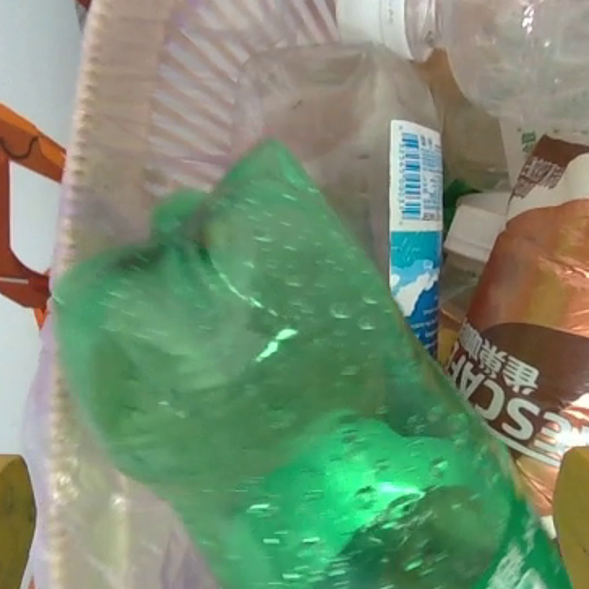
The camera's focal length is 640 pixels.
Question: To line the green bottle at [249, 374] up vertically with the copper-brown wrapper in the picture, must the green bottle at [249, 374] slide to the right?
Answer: yes

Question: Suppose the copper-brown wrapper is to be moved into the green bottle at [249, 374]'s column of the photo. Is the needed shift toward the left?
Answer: yes

